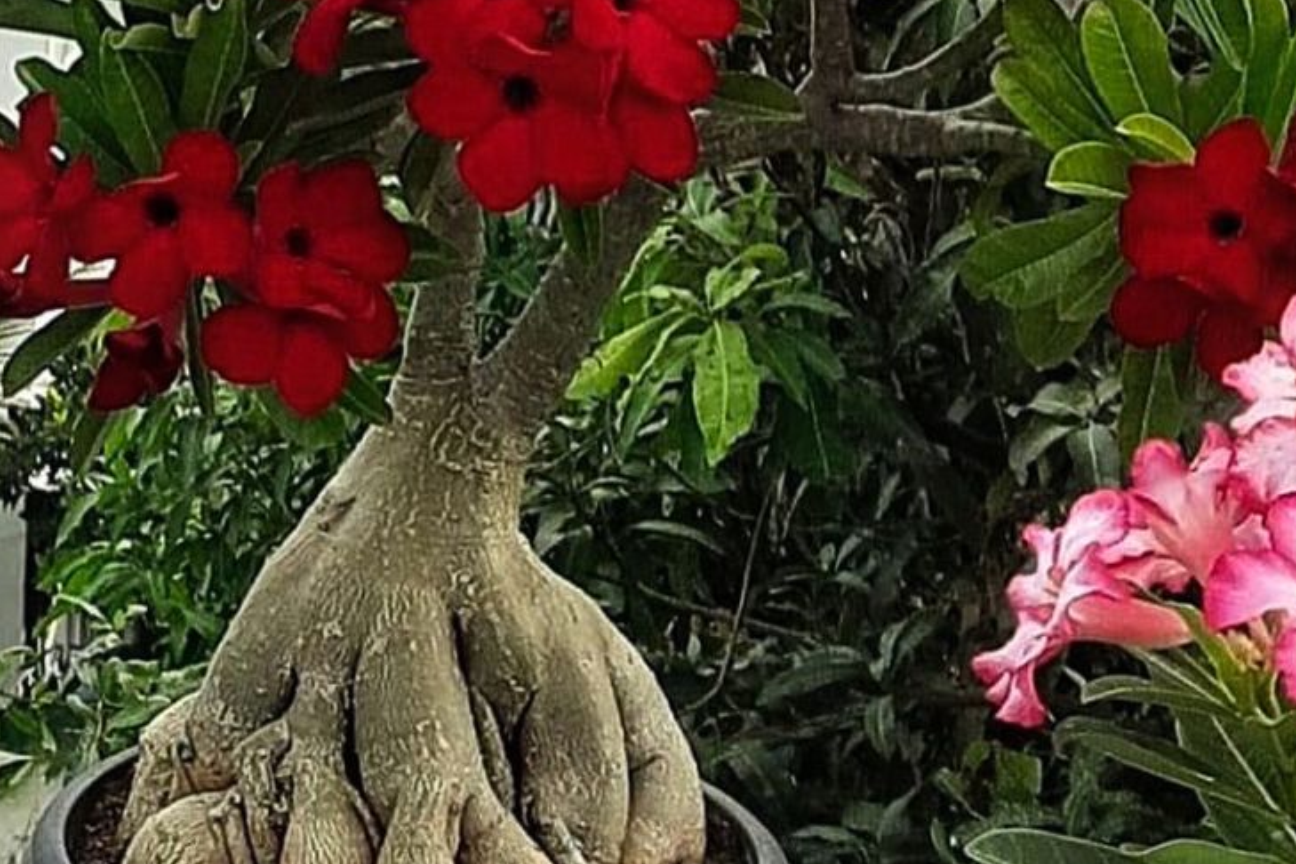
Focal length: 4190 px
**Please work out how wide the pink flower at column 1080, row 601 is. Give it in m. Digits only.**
0.07

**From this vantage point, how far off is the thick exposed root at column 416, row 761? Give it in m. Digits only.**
1.72

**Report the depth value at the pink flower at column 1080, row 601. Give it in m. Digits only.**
1.19

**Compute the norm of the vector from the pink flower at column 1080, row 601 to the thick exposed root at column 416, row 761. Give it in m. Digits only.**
0.58

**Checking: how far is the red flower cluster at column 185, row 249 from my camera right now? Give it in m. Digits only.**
1.42

